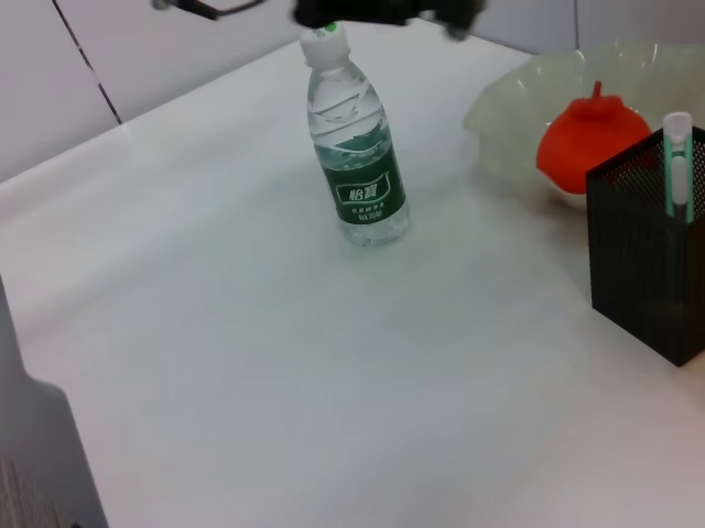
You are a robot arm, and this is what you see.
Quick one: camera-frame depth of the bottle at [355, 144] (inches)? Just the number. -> 19.5
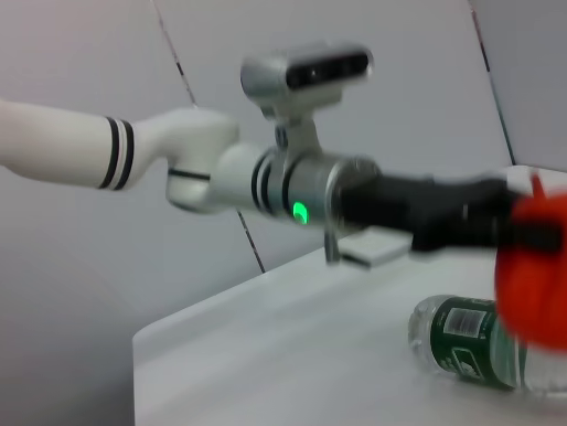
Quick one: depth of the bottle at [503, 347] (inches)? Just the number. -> 17.9
